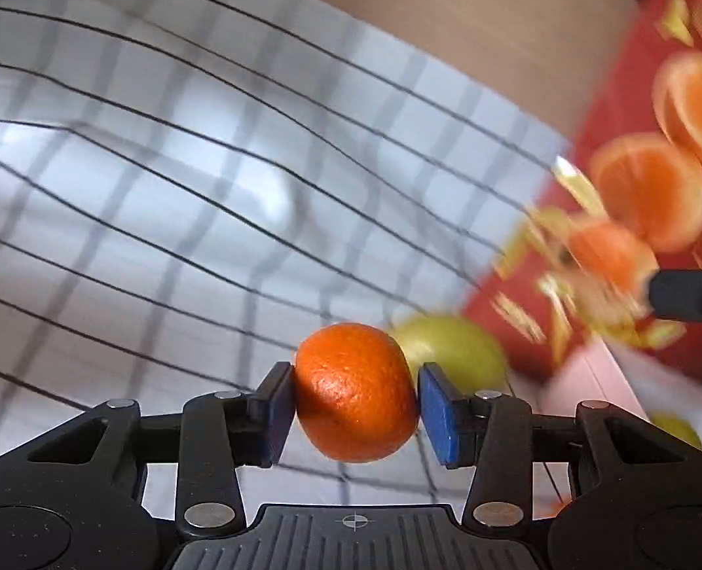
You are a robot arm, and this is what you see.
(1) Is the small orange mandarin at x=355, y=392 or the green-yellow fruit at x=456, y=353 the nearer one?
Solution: the small orange mandarin
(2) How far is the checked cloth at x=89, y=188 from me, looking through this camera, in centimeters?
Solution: 22.6 centimeters
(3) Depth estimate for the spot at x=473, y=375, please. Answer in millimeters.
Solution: 234 millimeters
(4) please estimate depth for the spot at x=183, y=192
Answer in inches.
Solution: 9.8 inches
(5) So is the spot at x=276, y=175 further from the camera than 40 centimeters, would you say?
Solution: no
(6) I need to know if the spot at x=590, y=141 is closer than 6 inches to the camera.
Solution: no
